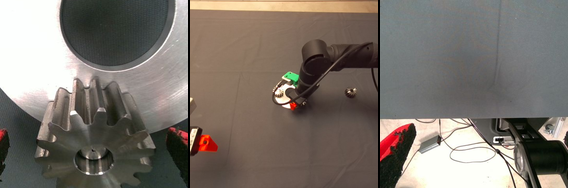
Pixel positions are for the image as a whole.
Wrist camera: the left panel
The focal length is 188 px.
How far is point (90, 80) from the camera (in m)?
0.099
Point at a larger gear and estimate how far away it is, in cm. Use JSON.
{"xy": [95, 140], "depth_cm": 7.8}
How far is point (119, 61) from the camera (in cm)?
10.0
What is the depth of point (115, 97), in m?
0.085
